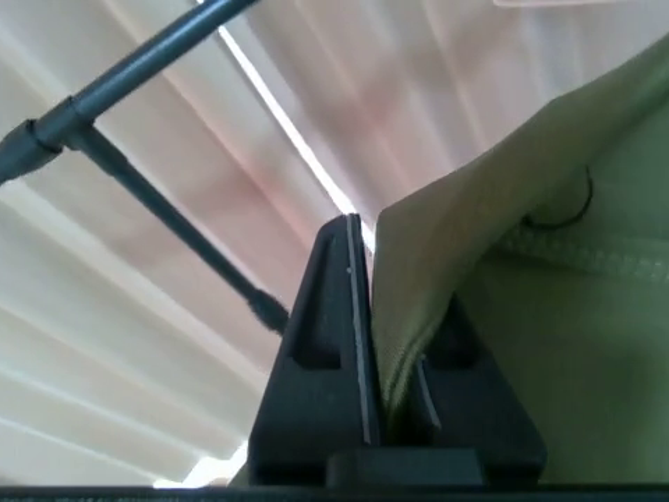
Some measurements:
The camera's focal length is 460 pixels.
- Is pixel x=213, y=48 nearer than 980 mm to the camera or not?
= Yes
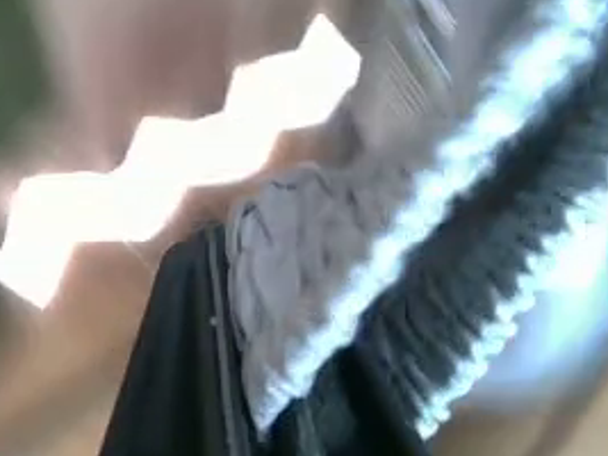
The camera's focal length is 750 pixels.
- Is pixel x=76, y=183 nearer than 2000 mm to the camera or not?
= Yes
